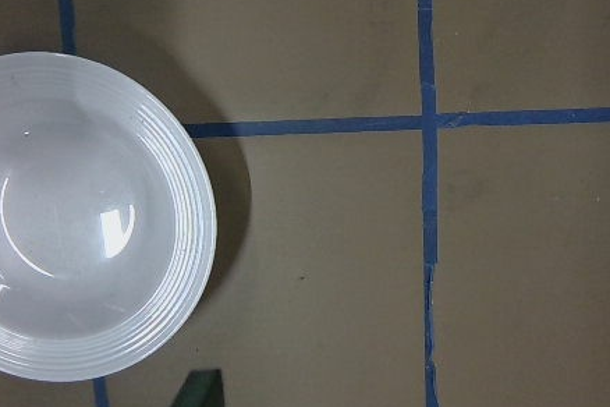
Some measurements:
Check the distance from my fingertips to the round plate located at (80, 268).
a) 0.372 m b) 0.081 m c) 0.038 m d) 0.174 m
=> a) 0.372 m
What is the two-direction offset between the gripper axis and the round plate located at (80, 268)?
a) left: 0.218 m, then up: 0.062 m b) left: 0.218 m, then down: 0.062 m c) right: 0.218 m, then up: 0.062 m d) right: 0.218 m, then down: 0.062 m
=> b) left: 0.218 m, then down: 0.062 m
